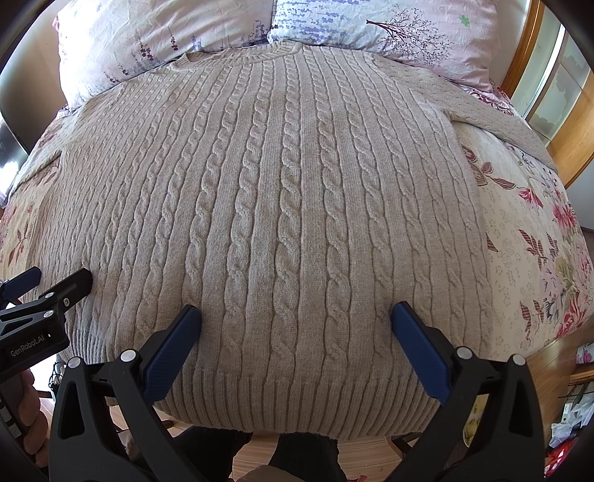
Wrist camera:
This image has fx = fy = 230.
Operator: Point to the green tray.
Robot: I don't see the green tray anywhere in the frame.
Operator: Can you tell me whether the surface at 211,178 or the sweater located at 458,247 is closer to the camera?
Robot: The sweater located at 458,247
